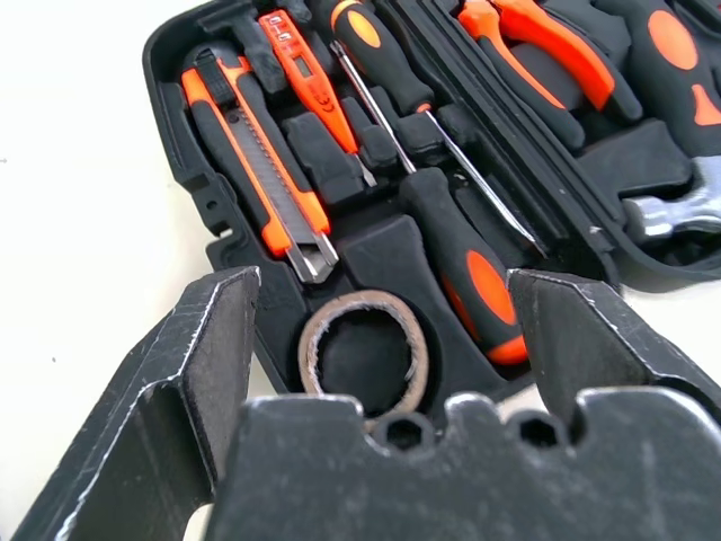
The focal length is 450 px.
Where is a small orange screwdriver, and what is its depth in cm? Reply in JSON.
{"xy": [306, 76], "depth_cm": 23.1}
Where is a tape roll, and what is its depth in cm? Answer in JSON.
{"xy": [362, 301], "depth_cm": 17.8}
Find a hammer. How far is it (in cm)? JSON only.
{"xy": [669, 72], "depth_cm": 21.5}
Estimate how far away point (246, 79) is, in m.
0.233
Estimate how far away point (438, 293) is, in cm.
18.2
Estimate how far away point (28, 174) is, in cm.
24.0
